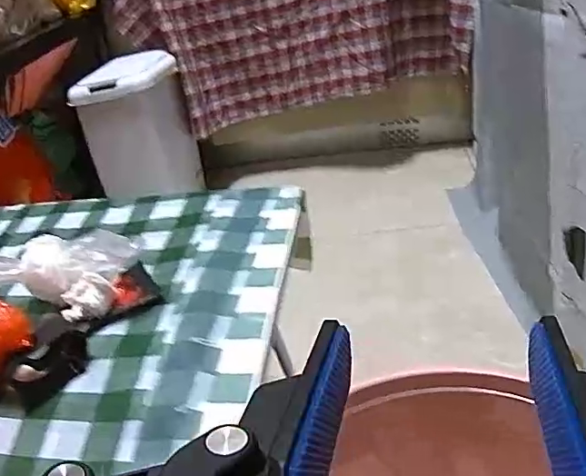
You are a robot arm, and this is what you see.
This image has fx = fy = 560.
(1) Of the surface at (441, 351) and the white lidded bin @ (133, 127), which sits deeper in the scene?
Solution: Between the surface at (441, 351) and the white lidded bin @ (133, 127), the greater distance from the camera belongs to the white lidded bin @ (133, 127).
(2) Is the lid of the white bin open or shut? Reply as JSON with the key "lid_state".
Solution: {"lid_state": "shut"}
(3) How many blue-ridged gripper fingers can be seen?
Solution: Two blue-ridged gripper fingers can be seen.
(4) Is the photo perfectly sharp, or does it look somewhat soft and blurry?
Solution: The photo looks somewhat soft and blurry.
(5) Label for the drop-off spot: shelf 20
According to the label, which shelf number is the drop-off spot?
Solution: The drop-off spot is shelf 20.
